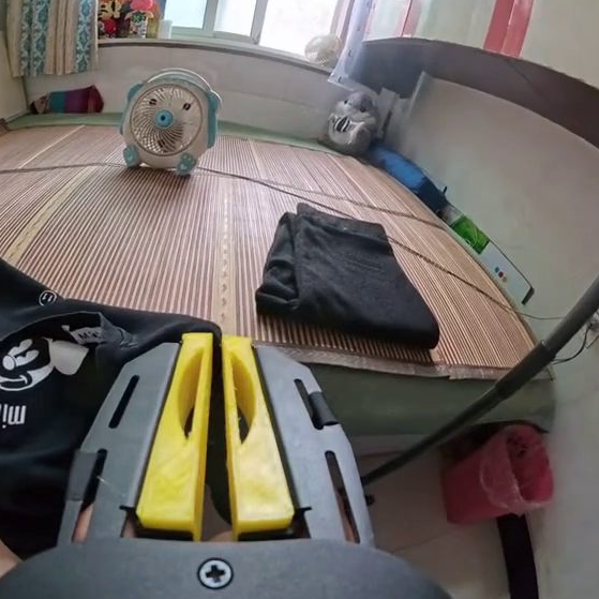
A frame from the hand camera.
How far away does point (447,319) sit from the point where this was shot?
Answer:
83.1 cm
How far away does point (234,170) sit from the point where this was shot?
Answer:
118.4 cm
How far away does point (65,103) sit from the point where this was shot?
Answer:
148.5 cm
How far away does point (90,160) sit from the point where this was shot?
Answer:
97.6 cm
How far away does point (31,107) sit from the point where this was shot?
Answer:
141.0 cm
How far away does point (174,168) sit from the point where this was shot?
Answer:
104.8 cm
